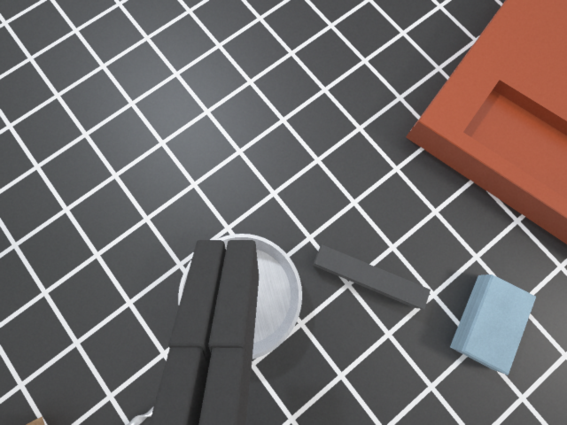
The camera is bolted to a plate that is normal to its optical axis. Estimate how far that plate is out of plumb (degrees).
77 degrees.

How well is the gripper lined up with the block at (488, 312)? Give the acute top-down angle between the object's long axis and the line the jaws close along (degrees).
62 degrees.

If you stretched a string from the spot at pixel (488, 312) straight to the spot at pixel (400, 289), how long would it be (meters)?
0.049 m.

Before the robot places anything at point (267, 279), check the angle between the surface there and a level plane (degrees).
0 degrees.

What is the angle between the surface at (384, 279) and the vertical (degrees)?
90 degrees.

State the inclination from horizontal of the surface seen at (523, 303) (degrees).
0 degrees.

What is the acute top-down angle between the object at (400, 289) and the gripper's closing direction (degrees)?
23 degrees.

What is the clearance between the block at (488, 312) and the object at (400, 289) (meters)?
0.026 m.

